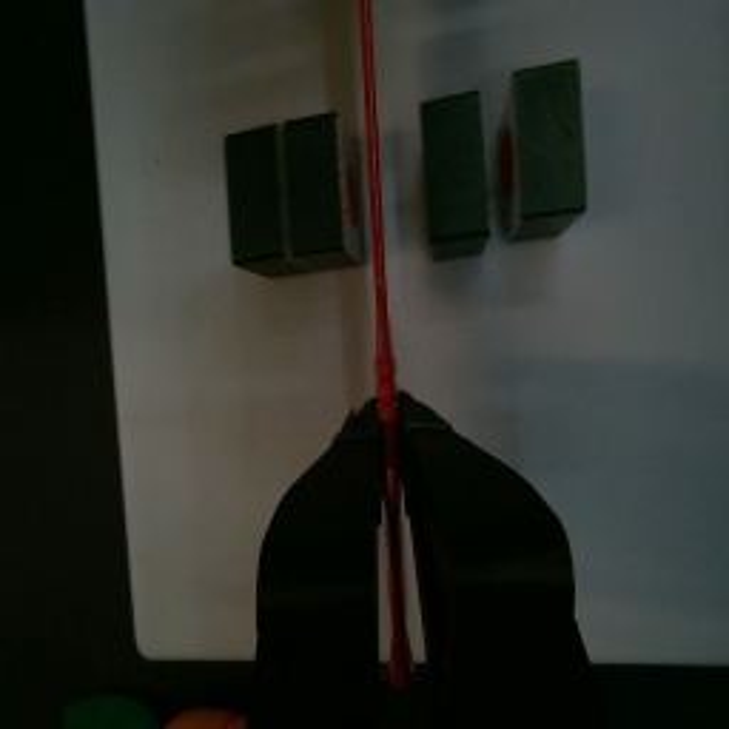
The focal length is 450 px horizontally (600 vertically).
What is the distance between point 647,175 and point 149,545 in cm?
27.0

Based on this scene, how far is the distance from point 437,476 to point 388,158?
0.467ft

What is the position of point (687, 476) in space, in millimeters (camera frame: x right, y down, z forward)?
(131, 34, 181)

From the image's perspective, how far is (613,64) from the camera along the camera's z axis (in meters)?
0.188

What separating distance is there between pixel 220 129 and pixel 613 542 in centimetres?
23.3

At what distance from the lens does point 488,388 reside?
197 mm

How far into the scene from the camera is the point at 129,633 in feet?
0.765

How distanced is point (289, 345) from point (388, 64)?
0.108m

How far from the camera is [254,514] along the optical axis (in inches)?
8.64

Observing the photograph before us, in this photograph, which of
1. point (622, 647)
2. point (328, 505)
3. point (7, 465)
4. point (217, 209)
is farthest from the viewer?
point (7, 465)

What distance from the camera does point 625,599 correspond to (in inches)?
7.28

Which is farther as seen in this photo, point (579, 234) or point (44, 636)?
point (44, 636)

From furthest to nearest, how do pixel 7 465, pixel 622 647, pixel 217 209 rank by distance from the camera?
1. pixel 7 465
2. pixel 217 209
3. pixel 622 647

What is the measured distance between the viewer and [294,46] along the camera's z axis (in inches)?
8.36

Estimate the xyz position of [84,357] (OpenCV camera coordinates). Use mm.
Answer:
(-155, -3, 241)

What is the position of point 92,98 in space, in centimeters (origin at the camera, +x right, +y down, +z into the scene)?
(-14.9, -10.8, 23.9)

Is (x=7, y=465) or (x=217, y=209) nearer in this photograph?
(x=217, y=209)

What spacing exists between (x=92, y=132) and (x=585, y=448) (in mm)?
276

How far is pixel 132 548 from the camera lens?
0.233 meters

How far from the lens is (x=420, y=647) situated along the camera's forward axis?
195 millimetres

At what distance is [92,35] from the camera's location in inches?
9.29

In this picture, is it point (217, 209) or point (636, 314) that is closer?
point (636, 314)

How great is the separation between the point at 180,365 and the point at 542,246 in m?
0.180
